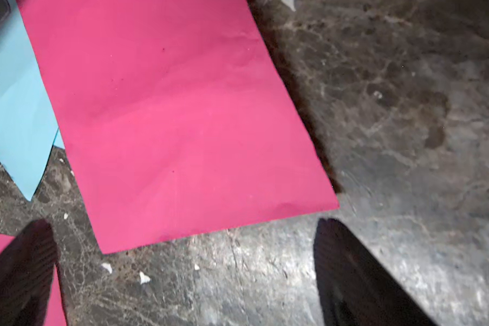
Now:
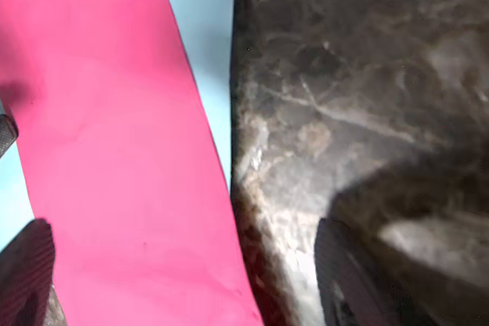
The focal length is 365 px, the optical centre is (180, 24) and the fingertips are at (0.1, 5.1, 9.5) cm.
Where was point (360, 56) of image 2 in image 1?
out of view
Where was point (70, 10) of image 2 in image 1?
out of view
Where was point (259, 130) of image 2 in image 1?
out of view
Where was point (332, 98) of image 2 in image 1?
out of view
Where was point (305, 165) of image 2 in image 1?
out of view
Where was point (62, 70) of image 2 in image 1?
out of view
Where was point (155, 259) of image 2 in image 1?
[172, 55]
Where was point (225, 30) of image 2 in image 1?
out of view
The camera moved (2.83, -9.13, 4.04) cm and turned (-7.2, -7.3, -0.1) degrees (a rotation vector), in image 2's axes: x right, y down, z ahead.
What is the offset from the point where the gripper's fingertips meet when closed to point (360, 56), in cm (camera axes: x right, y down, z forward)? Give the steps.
Same point in image 1: out of view, so can't triangulate
Depth by eye ≈ 8.5 cm
Right of the camera = (x - centre x) * depth / focal length = (360 - 180) * 8.5 / 365 = 4.2 cm
Down from the camera = (y - centre y) * depth / focal length = (56 - 24) * 8.5 / 365 = 0.7 cm
Offset = (right, down, depth) - fingertips = (4.2, 0.7, 8.5) - (0.1, 5.1, 9.5) = (4.1, -4.4, -1.0) cm
Between the fingers? no
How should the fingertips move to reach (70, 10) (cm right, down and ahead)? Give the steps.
Same point in image 1: out of view, so can't triangulate
Depth by eye ≈ 15.6 cm
Right of the camera = (x - centre x) * depth / focal length = (70 - 180) * 15.6 / 365 = -4.7 cm
Down from the camera = (y - centre y) * depth / focal length = (10 - 24) * 15.6 / 365 = -0.6 cm
Offset = (right, down, depth) - fingertips = (-4.7, -0.6, 15.6) - (0.1, 5.1, 9.5) = (-4.8, -5.7, 6.1) cm
Between the fingers? no
